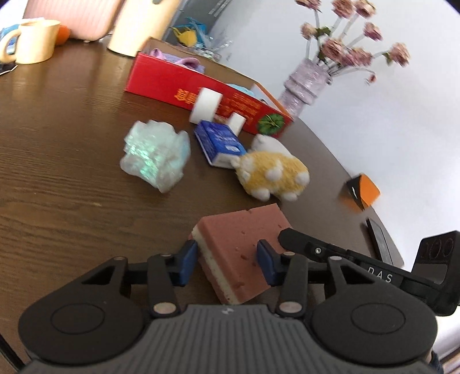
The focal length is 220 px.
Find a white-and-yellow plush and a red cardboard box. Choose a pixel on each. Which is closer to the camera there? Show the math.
White-and-yellow plush: pixel (264, 174), depth ≈ 24.9 cm
Red cardboard box: pixel (154, 78), depth ≈ 29.3 cm
Comparison: 24.9 < 29.3
Closer to the camera: white-and-yellow plush
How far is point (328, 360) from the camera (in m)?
0.035
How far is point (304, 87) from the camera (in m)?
0.677
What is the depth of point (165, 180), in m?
0.183
